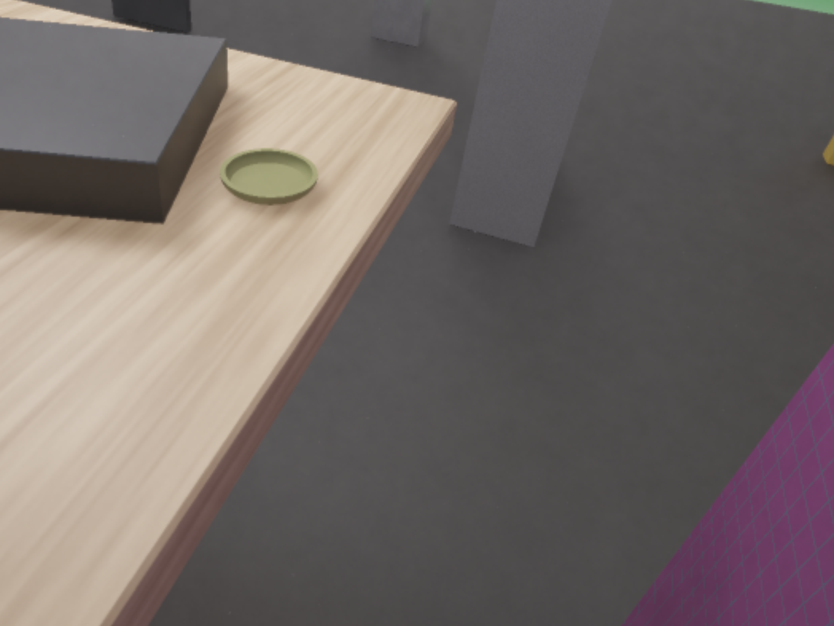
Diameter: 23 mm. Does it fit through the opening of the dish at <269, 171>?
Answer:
yes
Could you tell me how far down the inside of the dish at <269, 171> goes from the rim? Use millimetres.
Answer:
6 mm
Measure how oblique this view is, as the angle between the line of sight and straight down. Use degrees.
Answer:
49°
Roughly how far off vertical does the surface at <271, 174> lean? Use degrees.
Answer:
90°
